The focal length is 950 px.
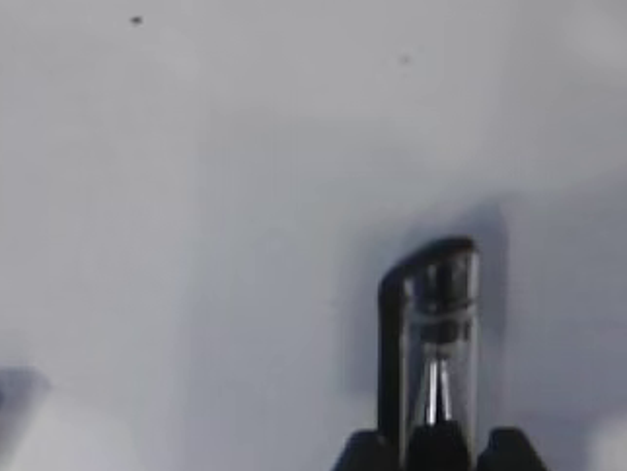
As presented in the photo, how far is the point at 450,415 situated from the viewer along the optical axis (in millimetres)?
110

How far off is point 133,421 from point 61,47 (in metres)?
0.049

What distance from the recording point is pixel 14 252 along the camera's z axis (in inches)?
5.09

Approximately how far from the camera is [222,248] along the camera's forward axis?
124 millimetres

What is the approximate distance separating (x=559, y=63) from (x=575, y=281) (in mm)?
27

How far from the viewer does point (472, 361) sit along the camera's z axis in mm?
113

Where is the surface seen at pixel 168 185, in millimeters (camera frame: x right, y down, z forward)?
(-18, -6, 124)

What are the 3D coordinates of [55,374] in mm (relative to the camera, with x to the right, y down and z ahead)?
(-34, 18, 132)

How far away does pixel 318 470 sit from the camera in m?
0.128

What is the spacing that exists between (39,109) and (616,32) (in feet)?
0.234

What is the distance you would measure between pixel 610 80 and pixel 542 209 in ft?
0.057

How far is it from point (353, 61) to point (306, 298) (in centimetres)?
3.1

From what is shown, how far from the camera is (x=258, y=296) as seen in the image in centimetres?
12.5

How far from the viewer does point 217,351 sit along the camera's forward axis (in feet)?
0.417

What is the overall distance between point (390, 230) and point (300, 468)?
1.36 inches

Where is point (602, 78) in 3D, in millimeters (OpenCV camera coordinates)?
(34, -19, 111)

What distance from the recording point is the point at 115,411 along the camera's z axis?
5.17 inches

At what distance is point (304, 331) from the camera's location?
0.124 m
